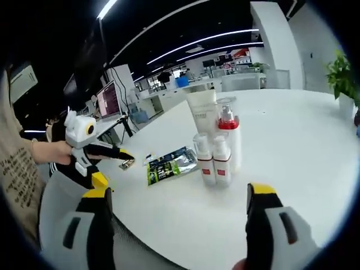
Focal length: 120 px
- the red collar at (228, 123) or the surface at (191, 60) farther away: the surface at (191, 60)
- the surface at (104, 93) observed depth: 0.68 m
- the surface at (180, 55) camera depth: 4.55 m
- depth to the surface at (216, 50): 4.22 m
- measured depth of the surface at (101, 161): 0.51 m
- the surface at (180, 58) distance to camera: 4.77 m
